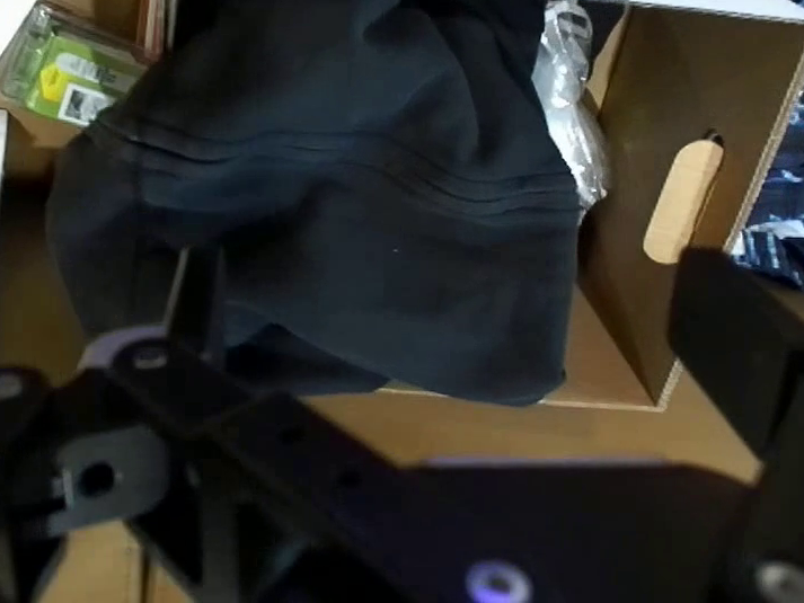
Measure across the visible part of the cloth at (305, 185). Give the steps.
Actual size: about 35.8 cm
Edge pixels: (56, 167), (576, 206)
Size in pixels = sqrt((576 - 56)^2 + (206 - 167)^2) = 521 px
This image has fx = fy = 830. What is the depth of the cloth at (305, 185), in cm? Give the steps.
Distance = focal length * actual size / size in pixels = 830 * 35.8 / 521 = 57.0 cm
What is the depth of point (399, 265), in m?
0.566
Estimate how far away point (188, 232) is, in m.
0.544
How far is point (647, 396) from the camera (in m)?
0.692
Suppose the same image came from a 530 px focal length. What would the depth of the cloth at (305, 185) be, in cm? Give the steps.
Distance = focal length * actual size / size in pixels = 530 * 35.8 / 521 = 36.4 cm
